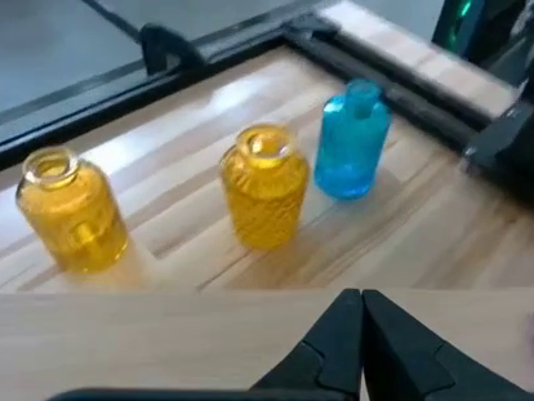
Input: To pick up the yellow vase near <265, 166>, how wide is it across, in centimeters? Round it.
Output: 7 cm
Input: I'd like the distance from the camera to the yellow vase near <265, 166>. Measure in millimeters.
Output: 316 mm
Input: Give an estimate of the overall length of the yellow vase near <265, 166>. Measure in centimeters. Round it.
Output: 10 cm
